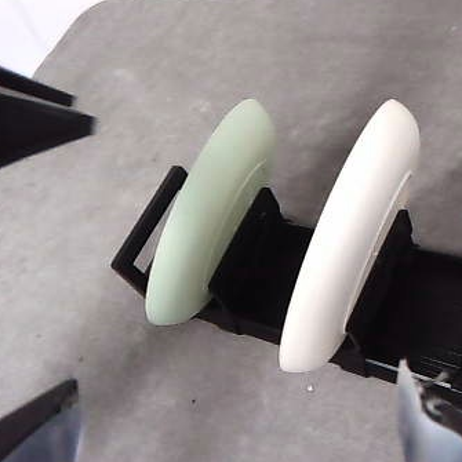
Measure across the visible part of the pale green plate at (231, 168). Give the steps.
Actual size ≈ 17.8 cm
Edge pixels: (156, 323), (262, 108)
Size in pixels = √((262 - 156)² + (323 - 108)²) = 240 px
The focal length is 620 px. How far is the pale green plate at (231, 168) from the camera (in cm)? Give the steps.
Depth = focal length × actual size / size in pixels = 620 × 17.8 / 240 = 46.0 cm
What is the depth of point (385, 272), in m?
0.470
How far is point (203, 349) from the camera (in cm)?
56.4
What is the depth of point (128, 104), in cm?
81.2
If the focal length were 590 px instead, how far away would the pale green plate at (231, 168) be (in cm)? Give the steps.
Depth = focal length × actual size / size in pixels = 590 × 17.8 / 240 = 43.8 cm
